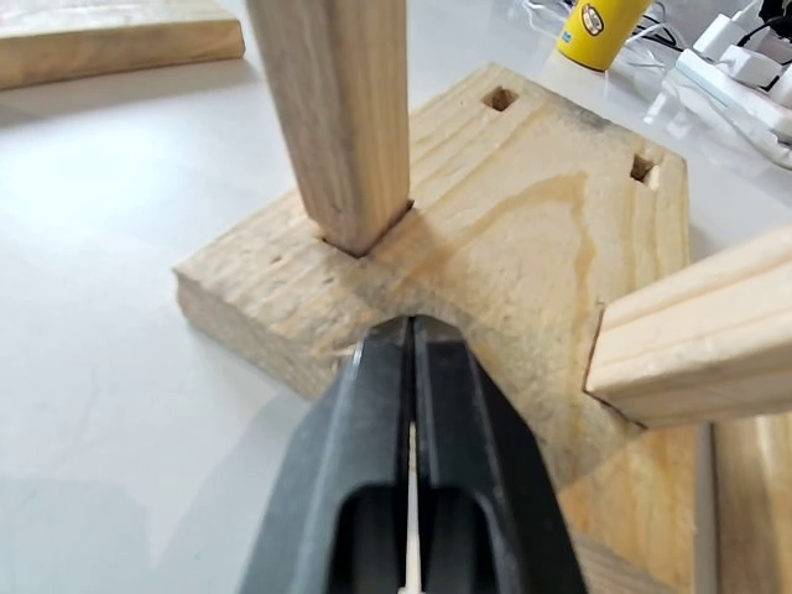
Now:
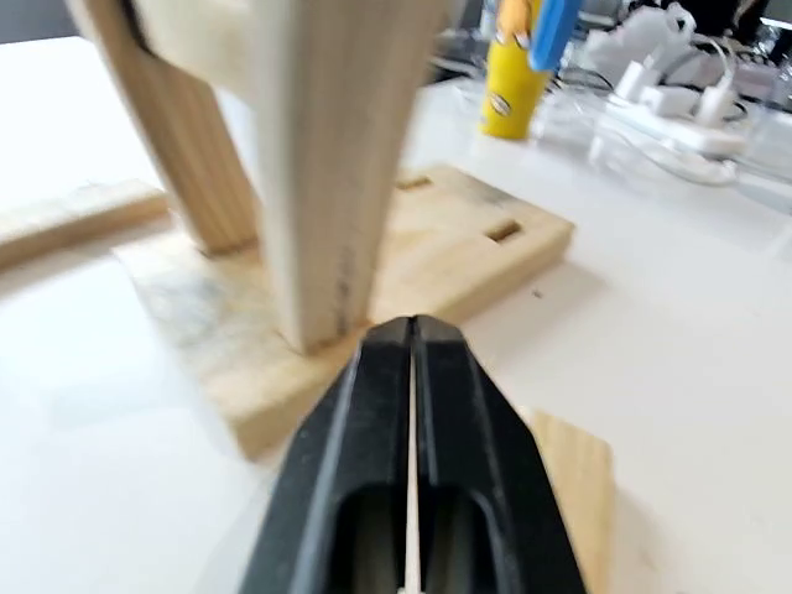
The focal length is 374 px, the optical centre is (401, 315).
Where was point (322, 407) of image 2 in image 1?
on the gripper
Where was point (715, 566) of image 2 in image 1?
out of view
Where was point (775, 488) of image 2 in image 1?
out of view
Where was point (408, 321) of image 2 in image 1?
on the gripper
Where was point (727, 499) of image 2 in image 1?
out of view
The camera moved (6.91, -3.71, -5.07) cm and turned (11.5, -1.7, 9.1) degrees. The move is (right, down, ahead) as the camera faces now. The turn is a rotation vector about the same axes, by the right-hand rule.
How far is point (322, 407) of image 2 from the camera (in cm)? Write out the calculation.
Same point in image 1: it moves with the camera, so can't triangulate
Estimated depth ≈ 6.9 cm
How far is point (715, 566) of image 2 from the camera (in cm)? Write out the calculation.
Same point in image 1: out of view, so can't triangulate
Estimated depth ≈ 13.2 cm
